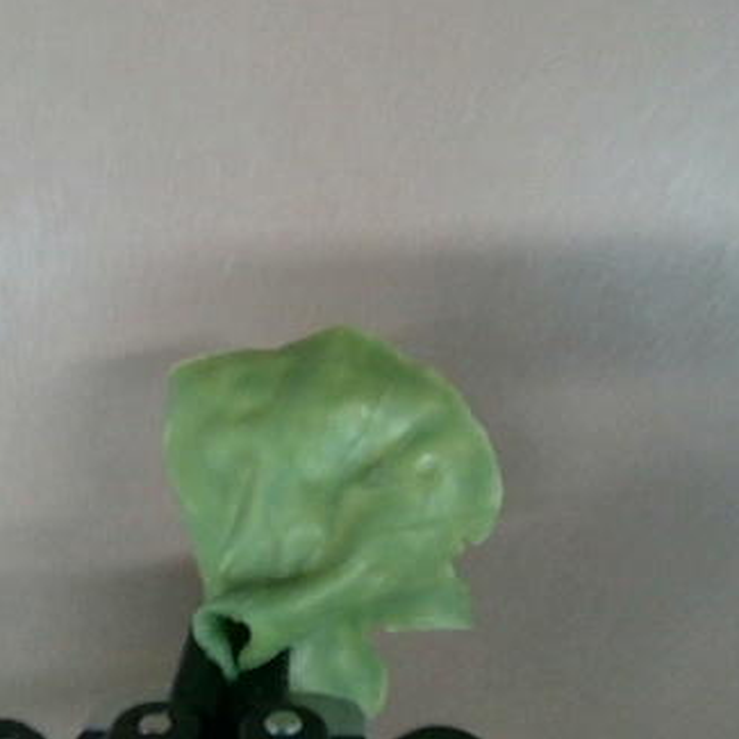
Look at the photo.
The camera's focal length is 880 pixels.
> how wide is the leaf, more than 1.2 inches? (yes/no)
yes
